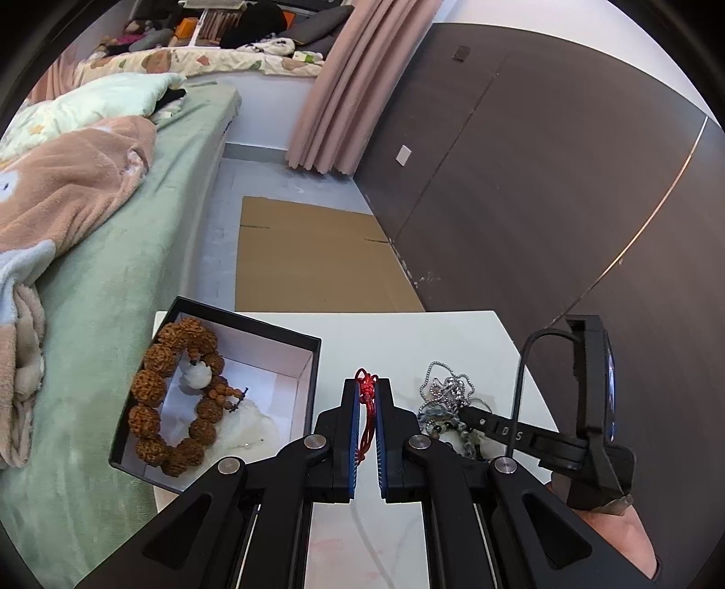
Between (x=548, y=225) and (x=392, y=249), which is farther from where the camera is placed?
(x=392, y=249)

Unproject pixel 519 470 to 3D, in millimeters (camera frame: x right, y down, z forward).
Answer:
(42, 42, 59)

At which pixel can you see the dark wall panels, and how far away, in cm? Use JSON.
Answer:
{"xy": [544, 181], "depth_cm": 60.5}

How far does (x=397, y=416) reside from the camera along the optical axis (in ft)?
0.30

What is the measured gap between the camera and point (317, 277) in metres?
0.96

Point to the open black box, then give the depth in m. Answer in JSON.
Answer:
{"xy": [213, 313], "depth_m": 0.162}

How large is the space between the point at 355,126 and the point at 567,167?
1159 mm

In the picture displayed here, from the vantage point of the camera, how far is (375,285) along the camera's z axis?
1053mm

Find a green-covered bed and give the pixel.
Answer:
[113, 272]

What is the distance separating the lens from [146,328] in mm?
192

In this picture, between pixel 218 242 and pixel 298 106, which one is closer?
pixel 218 242

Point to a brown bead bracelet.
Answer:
[157,399]

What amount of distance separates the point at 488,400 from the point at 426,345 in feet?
0.33

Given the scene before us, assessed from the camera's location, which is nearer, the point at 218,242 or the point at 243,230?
the point at 218,242

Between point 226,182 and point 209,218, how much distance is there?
33.5 cm

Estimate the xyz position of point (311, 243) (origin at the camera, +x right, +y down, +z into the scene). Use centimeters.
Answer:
(-21.1, -28.5, 106.3)

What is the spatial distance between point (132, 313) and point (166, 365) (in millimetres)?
128

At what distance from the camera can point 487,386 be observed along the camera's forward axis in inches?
11.90

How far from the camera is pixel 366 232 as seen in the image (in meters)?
1.27

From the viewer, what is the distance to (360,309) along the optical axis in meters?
0.94

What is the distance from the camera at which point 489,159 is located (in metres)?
0.77

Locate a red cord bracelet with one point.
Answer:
[366,399]
